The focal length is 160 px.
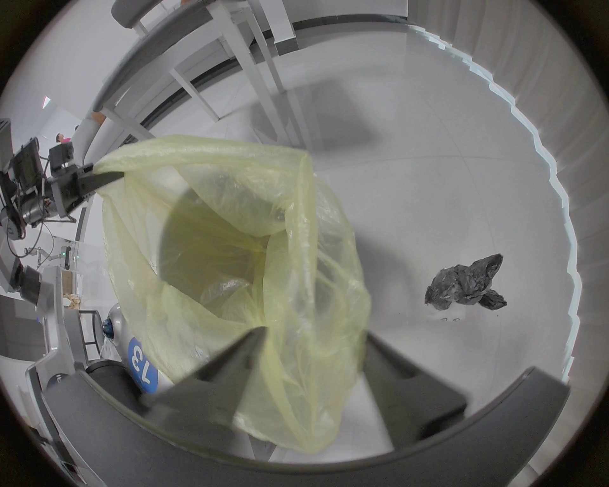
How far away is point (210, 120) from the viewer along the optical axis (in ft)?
2.092

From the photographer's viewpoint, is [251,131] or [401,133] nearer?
[401,133]

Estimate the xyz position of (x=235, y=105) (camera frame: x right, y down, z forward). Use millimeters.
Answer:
(-334, -668, 615)

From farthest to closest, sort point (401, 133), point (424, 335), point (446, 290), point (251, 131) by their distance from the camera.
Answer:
point (251, 131)
point (401, 133)
point (424, 335)
point (446, 290)

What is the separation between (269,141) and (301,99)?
0.235 metres

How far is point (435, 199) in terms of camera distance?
0.333 meters

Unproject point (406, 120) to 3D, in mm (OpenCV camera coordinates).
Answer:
(322, -390, 391)

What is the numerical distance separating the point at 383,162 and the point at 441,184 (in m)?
0.166

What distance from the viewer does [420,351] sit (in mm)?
281

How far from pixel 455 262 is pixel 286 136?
53.7 centimetres

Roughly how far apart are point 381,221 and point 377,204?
1.71 inches

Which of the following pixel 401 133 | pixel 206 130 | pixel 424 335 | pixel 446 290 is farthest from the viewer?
pixel 206 130

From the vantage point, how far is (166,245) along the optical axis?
191 millimetres

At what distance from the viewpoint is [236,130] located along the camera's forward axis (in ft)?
1.827

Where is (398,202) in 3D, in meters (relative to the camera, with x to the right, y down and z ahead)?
(0.225, -0.100, 0.356)

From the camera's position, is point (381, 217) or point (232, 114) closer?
point (381, 217)

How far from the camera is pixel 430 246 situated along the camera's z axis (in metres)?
0.320

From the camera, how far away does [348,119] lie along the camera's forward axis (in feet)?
1.435

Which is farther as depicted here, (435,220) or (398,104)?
(398,104)

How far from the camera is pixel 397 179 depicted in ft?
1.201

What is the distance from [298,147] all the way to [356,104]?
0.266 metres

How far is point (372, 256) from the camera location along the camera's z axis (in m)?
0.350

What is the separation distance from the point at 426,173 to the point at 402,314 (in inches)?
14.04
